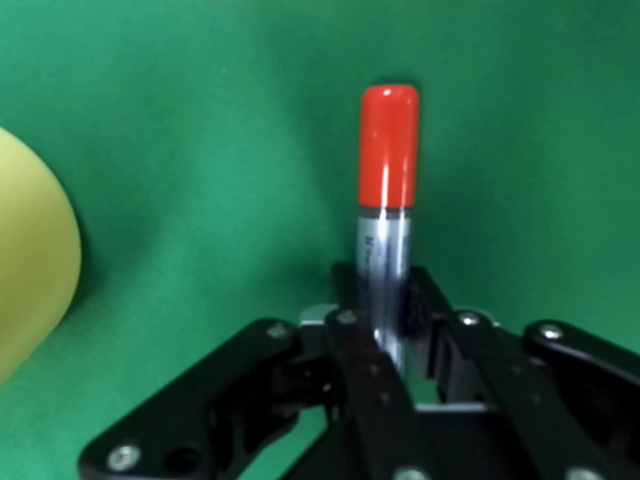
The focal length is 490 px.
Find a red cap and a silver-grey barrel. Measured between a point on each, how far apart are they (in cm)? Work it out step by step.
Red cap: at (389, 146), depth ≈ 14.9 cm
Silver-grey barrel: at (383, 250), depth ≈ 15.5 cm
Offset across the image ≈ 3.2 cm
Depth offset = 15.5 - 14.9 = 0.6 cm
Distance = sqrt(offset across the image^2 + depth offset^2) = sqrt(3.2^2 + 0.6^2) = 3.3 cm
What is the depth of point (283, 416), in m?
0.122
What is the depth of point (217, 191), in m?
0.163
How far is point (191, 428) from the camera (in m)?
0.089
